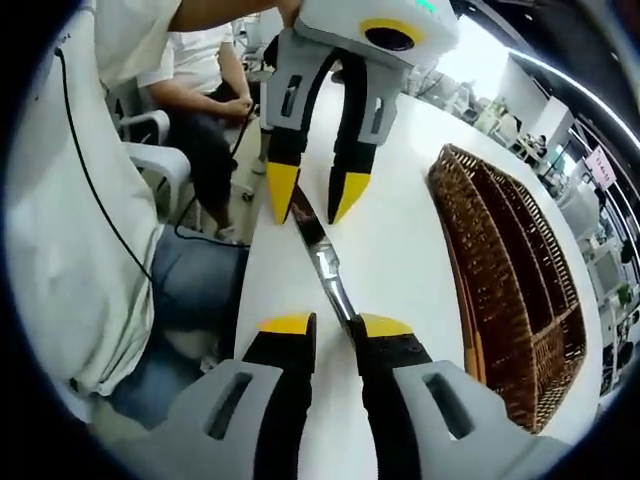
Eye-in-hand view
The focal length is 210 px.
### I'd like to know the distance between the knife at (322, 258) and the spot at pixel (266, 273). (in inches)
Best guess: 1.6 inches.

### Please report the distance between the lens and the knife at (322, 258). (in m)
I'd estimate 0.149 metres.

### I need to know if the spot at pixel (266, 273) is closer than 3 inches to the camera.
No.

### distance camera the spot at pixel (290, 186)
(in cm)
It's about 13.6 centimetres away.

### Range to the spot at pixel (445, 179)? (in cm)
Roughly 22.4 centimetres from the viewpoint.

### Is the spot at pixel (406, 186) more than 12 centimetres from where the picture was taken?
Yes.

